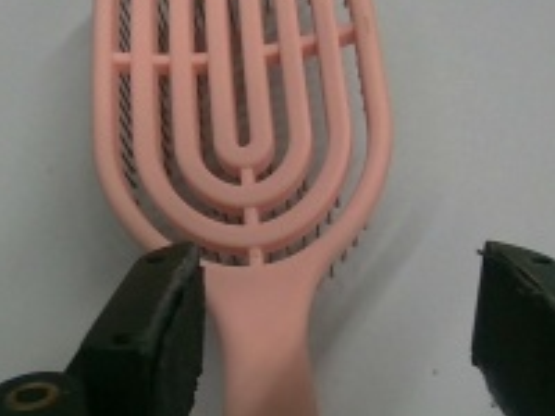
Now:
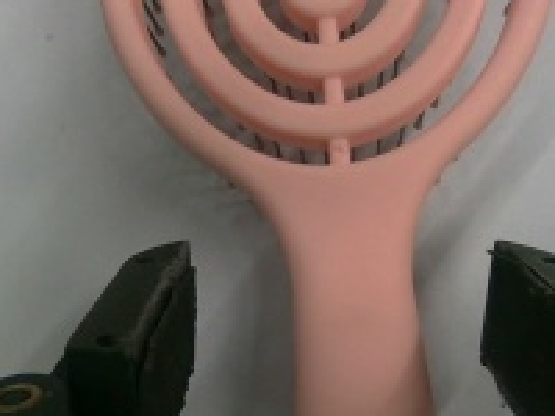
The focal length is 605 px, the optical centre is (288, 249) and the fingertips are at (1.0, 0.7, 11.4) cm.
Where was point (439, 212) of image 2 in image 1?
[337, 298]
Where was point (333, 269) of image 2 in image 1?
[250, 337]
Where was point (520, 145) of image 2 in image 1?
[395, 249]
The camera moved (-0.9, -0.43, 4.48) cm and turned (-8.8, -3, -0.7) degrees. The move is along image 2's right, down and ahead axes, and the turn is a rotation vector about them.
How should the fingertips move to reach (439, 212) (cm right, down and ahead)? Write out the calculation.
In image 1: (337, 298)
Lens distortion: small
Without the rotation = (337, 298) rotated by (8.8, 3, 0.7) degrees = (369, 206)
Shift in x = 369 − 439 = -70 px
Pixels from centre = 369 − 288 = 81 px
Depth = (focal length × move right − pixels from centre × move ahead) / shift = (605 × (-0.9) − 81 × 4.48) / (-70) = (-544.5 − 362.88) / (-70) = -907.38 / (-70) = 13.0 cm
Right of the camera = (x − centre x) × depth / focal length = (439 − 288) × 13.0 / 605 = 3.2 cm
Down from the camera = (y − centre y) × depth / focal length = (212 − 249) × 13.0 / 605 = -0.8 cm
Offset = (right, down, depth) − fingertips = (3.2, -0.8, 13.0) − (1.0, 0.7, 11.4) = (2.2, -1.5, 1.6) cm
Between the fingers? no
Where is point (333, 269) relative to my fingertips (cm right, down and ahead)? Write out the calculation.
In image 1: (250, 337)
Lens distortion: small
Without the rotation = (250, 337) rotated by (8.8, 3, 0.7) degrees = (282, 243)
Shift in x = 282 − 333 = -51 px
Pixels from centre = 282 − 288 = -6 px
Depth = (focal length × move right − pixels from centre × move ahead) / shift = (605 × (-0.9) − (-6) × 4.48) / (-51) = (-544.5 − (-26.88)) / (-51) = -517.62 / (-51) = 10.1 cm
Right of the camera = (x − centre x) × depth / focal length = (333 − 288) × 10.1 / 605 = 0.8 cm
Down from the camera = (y − centre y) × depth / focal length = (269 − 249) × 10.1 / 605 = 0.3 cm
Offset = (right, down, depth) − fingertips = (0.8, 0.3, 10.1) − (1.0, 0.7, 11.4) = (-0.2, -0.4, -1.3) cm
Between the fingers? yes
